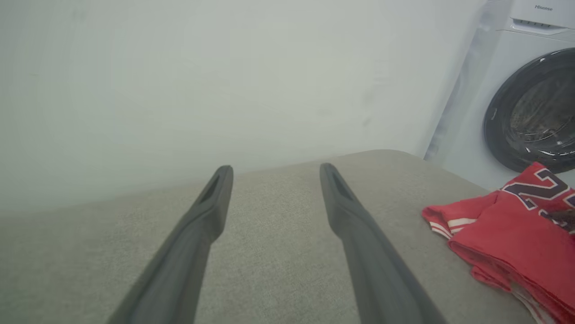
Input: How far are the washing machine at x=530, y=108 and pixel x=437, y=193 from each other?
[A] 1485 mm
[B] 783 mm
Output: B
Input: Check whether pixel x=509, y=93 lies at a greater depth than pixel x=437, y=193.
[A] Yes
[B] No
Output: A
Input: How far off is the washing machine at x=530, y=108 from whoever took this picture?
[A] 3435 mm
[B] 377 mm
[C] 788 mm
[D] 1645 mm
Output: C
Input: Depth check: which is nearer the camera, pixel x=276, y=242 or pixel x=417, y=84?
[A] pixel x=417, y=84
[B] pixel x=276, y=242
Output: B
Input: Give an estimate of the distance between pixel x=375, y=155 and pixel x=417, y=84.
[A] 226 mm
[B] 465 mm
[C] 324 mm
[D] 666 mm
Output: B
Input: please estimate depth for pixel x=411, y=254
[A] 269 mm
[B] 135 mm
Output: A
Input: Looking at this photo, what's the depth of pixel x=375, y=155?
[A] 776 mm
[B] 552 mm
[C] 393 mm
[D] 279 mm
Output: B
